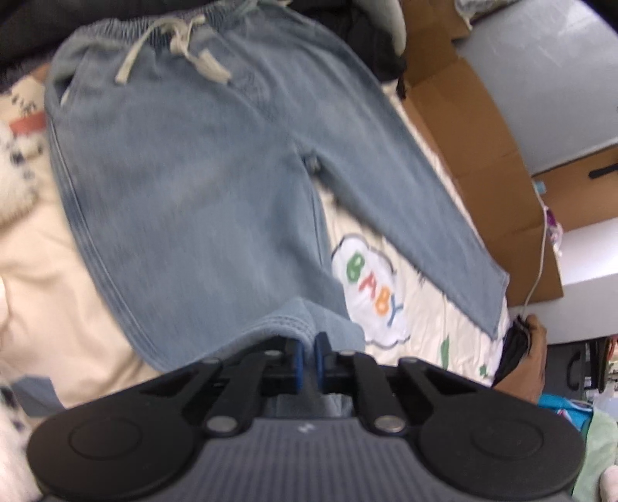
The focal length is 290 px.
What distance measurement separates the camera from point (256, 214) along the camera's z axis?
0.322 m

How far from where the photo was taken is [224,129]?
309 millimetres

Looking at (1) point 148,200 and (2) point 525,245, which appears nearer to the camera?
(1) point 148,200

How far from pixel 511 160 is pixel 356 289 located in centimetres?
64.5

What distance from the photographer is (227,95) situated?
31.2 cm

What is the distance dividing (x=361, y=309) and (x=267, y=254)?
0.159m

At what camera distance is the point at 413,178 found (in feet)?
1.774

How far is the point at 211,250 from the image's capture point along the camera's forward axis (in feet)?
0.920

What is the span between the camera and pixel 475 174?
2.386 ft

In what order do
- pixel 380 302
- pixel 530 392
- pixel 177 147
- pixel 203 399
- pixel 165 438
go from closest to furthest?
pixel 165 438, pixel 203 399, pixel 177 147, pixel 380 302, pixel 530 392

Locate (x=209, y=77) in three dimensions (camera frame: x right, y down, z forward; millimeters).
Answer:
(-138, -246, 297)

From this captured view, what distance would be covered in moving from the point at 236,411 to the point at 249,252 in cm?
25.6

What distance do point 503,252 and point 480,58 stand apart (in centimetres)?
60.0

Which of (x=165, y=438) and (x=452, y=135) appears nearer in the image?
(x=165, y=438)

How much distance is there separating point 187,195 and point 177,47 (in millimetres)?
219

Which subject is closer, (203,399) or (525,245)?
(203,399)

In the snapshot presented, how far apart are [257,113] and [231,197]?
13.0 cm

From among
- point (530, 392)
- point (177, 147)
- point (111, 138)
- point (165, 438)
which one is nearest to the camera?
point (165, 438)

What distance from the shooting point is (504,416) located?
5.2cm

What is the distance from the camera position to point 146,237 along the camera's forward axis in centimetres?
24.2

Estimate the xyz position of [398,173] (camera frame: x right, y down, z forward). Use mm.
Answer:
(159, -173, 510)

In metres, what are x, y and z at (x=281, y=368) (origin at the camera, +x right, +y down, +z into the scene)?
(-0.012, 0.037, 0.095)

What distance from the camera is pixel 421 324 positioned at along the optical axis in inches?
19.09
